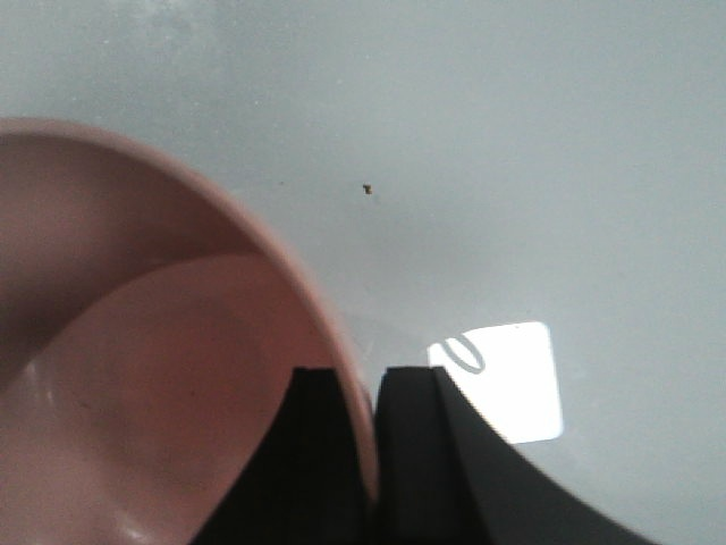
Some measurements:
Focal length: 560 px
Query: What depth does the camera see the point at (x=183, y=352) at (cm)?
Result: 16.4
Query: What depth does the camera see the point at (x=53, y=99) at (cm)?
Result: 21.8
Query: What depth does the camera see the point at (x=669, y=231) at (cm)?
Result: 22.0
